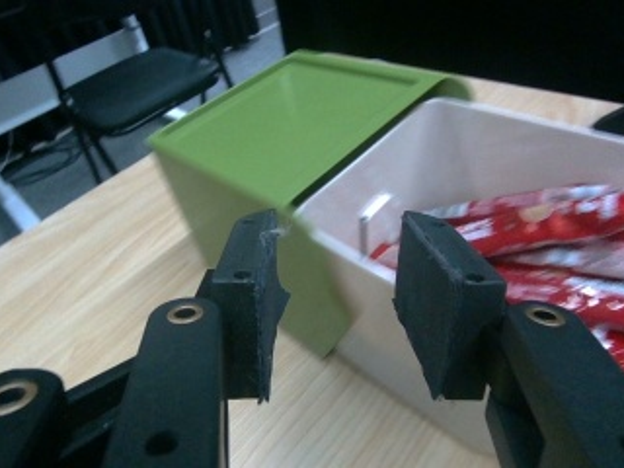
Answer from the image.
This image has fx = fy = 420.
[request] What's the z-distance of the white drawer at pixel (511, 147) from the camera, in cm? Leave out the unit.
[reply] 23.9
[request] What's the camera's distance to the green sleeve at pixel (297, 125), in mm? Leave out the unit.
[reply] 242
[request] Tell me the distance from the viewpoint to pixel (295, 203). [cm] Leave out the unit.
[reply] 19.4
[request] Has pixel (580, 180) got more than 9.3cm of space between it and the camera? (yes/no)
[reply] Yes.
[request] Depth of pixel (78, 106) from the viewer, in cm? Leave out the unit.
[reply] 112.1
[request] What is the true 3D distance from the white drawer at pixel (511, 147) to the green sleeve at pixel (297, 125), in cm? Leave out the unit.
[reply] 12.1
